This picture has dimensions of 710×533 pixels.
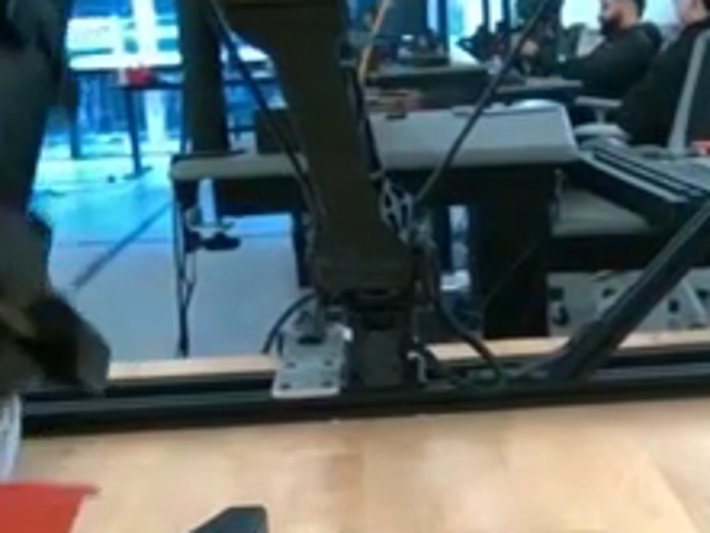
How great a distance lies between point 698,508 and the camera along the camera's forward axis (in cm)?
59.9

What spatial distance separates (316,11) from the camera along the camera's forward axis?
55.6 centimetres

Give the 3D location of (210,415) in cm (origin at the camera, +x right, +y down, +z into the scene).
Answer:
(-11.0, 11.6, 80.2)

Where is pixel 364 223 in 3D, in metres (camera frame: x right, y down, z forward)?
(0.008, -0.028, 0.722)

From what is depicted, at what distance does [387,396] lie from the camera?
0.792 metres

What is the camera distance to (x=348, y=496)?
0.652 metres

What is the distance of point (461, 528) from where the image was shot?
1.965ft

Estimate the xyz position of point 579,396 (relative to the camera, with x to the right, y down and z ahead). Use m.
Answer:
(0.173, 0.100, 0.785)

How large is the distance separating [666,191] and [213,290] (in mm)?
599

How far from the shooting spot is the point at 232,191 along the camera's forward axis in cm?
126.1

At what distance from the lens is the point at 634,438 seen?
2.344ft

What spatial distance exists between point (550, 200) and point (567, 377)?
0.439 metres

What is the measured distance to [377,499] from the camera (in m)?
0.643

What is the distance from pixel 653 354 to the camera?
840mm

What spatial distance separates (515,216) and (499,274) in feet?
0.234
